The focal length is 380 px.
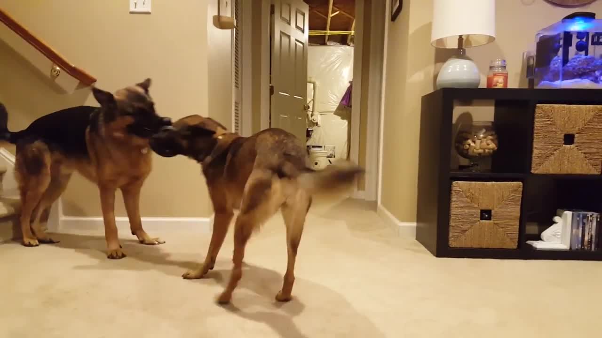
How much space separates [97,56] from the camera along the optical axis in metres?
2.12

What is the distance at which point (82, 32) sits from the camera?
211cm

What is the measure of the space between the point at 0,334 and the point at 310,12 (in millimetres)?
5940

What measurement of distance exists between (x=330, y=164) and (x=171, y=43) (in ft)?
4.94

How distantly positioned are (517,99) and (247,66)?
2421 millimetres

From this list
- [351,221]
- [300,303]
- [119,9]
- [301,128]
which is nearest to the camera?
[300,303]

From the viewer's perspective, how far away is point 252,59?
3629 millimetres

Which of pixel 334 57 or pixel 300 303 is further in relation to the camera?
pixel 334 57

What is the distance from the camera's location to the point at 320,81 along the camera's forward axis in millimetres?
6848

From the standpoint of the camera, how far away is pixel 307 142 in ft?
21.6

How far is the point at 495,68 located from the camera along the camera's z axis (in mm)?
1978

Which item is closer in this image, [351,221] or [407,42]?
[407,42]

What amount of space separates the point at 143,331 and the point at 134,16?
68.7 inches

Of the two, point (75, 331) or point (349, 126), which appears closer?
point (75, 331)

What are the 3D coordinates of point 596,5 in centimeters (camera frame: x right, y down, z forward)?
(172, -95, 220)

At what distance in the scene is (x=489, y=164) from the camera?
224cm

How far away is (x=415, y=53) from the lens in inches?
84.4

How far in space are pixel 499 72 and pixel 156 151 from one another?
67.7 inches

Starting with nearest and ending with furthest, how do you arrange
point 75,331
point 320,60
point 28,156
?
point 75,331
point 28,156
point 320,60

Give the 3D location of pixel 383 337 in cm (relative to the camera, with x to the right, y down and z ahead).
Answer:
(22, 46, 103)

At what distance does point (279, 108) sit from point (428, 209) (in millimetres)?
2284

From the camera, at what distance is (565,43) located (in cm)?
192

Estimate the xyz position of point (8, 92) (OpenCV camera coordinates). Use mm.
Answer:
(-1660, -433, 2143)
